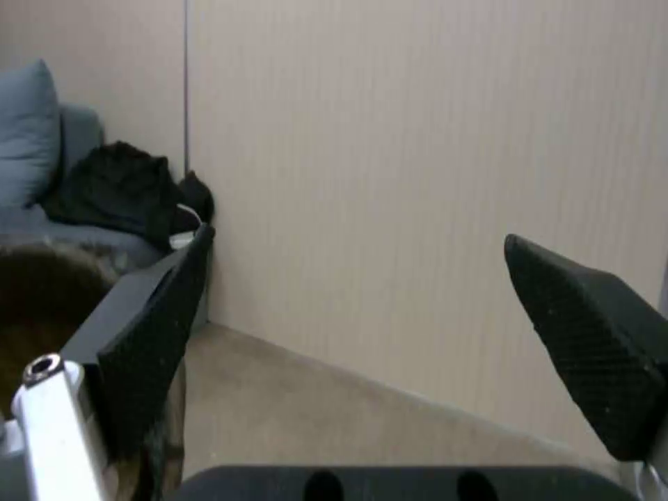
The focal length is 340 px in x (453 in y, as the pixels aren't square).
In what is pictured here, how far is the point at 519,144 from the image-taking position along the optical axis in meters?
0.77

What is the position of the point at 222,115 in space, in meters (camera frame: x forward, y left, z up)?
(1.090, 0.364, 0.326)

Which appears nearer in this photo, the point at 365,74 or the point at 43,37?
the point at 365,74

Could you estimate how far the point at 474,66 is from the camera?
0.79 metres

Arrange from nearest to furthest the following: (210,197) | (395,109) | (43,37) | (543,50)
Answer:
1. (543,50)
2. (395,109)
3. (210,197)
4. (43,37)

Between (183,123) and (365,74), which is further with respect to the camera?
(183,123)

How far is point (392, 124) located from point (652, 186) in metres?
0.55

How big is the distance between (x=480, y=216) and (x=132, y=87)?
1.23m

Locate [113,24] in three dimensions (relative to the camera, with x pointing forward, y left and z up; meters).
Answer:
(1.245, 0.823, 0.626)

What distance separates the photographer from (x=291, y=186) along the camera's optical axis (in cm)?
102.0

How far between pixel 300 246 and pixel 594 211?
28.78 inches

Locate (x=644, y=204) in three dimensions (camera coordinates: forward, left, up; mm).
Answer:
(693, -630, 71)

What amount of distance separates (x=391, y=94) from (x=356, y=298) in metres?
0.42

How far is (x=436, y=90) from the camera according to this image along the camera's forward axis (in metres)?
0.83

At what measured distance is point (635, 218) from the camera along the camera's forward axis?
2.300ft

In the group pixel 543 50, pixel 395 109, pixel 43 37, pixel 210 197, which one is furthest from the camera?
pixel 43 37

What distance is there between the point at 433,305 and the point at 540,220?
0.948 ft

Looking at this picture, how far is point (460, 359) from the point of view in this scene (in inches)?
34.59

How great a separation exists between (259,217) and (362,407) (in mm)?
529

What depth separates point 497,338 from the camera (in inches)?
32.91

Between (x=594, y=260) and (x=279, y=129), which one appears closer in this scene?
(x=594, y=260)

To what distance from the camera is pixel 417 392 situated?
3.071ft

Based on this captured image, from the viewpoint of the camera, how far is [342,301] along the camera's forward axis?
3.273 feet
